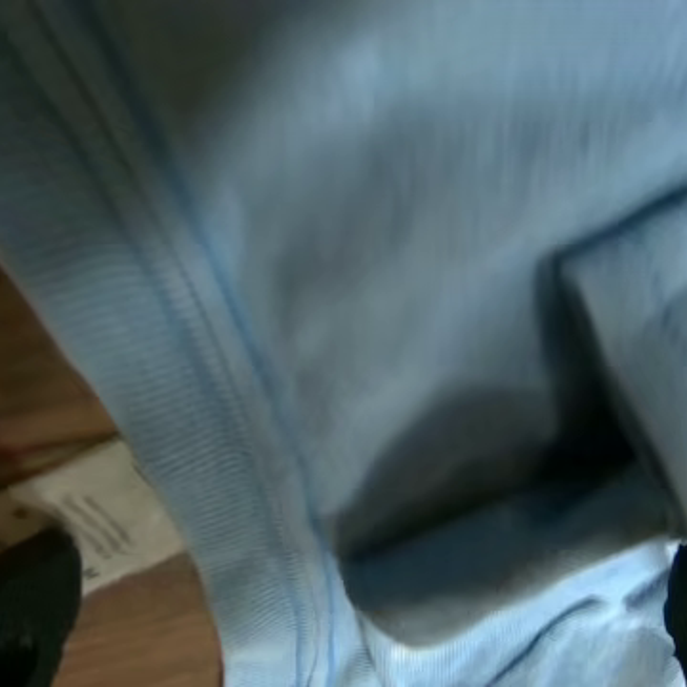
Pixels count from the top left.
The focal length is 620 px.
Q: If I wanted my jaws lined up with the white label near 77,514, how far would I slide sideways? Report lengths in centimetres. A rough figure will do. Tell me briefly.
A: It's 4 cm to the left.
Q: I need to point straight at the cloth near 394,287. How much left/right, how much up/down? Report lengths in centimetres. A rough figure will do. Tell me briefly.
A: Approximately 0 cm to the right and 4 cm up.
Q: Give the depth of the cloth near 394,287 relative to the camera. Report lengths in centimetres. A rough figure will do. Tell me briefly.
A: Roughly 8 cm from the viewpoint.
